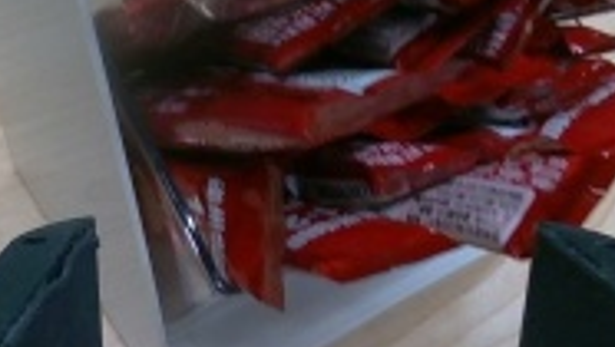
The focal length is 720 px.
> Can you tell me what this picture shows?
A pale container full of shiny red packets with white lettering, seen between the two dark fingers of a gripper.
> Say the depth of point (61, 74). (Unit: centimetres) No need to be exact. Use a full sentence.
Point (61, 74) has a depth from the camera of 16 centimeters.
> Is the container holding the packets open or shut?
Open
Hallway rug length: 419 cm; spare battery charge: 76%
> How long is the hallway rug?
The hallway rug is 419 cm long.
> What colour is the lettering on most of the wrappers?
White
